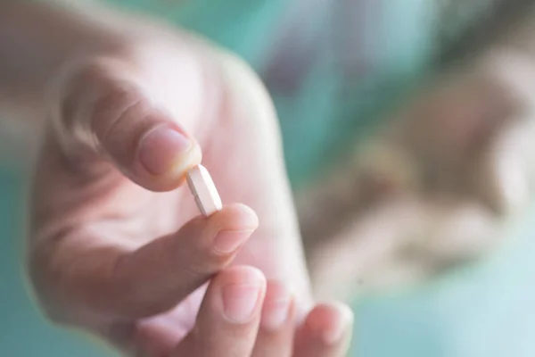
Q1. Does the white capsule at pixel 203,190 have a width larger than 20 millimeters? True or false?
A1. false

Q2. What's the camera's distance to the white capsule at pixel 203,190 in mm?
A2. From where the picture was taken, the white capsule at pixel 203,190 is about 282 millimeters away.

